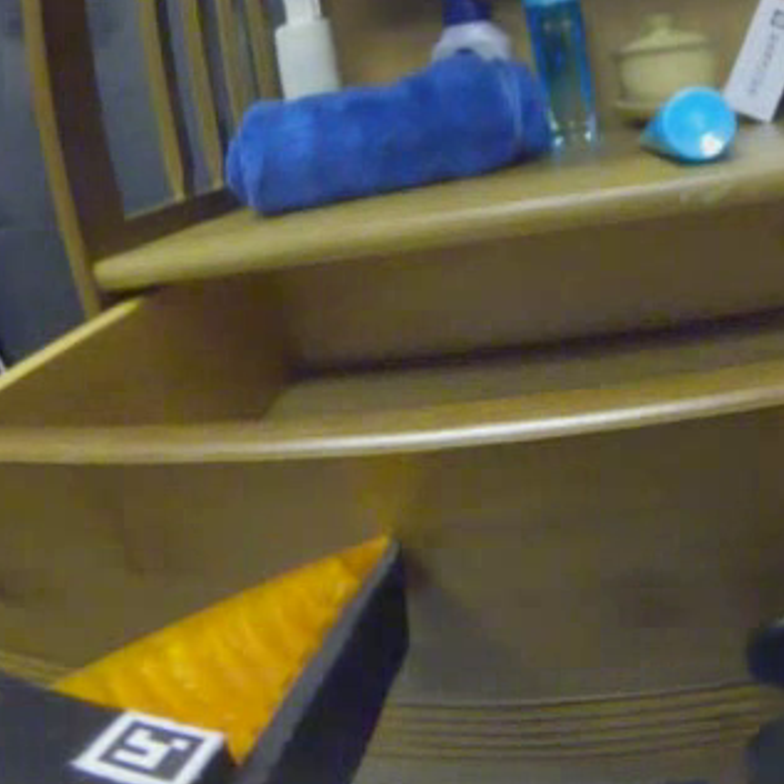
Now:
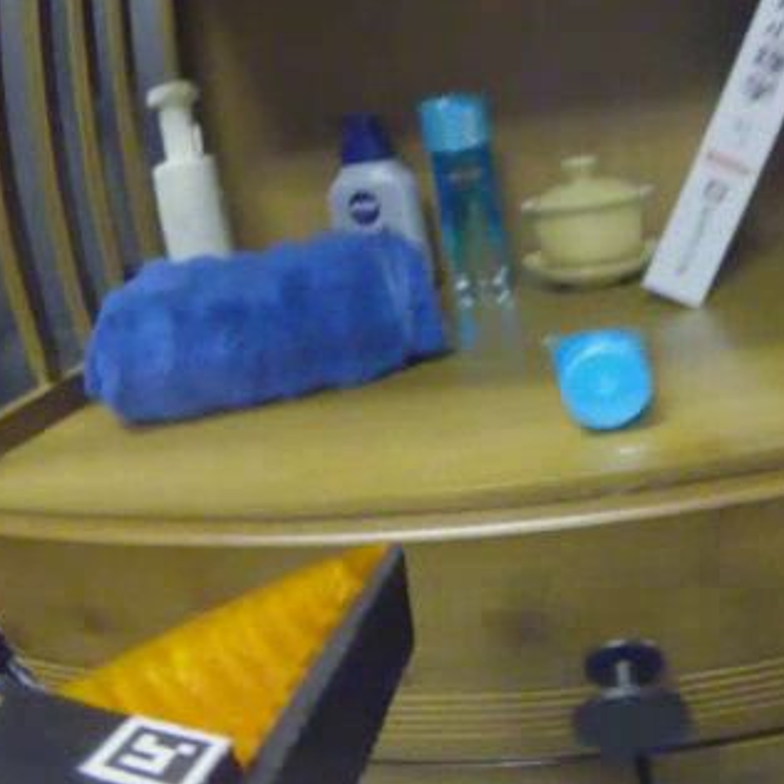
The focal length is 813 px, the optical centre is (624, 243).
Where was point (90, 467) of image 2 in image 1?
[230, 244]
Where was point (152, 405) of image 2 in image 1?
[289, 191]
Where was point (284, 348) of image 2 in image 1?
[411, 137]
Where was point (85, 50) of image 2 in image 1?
out of view
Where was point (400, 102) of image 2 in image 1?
out of view
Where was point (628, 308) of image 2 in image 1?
hidden
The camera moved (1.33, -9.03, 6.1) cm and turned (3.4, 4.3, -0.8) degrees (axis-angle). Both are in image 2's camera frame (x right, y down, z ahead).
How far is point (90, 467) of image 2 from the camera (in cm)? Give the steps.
Same point in image 1: (230, 244)
Lens distortion: too large to triangulate
Depth by eye ≈ 26.8 cm
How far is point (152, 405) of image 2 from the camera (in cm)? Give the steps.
Same point in image 1: (289, 191)
Lens distortion: too large to triangulate
Depth by eye ≈ 30.4 cm
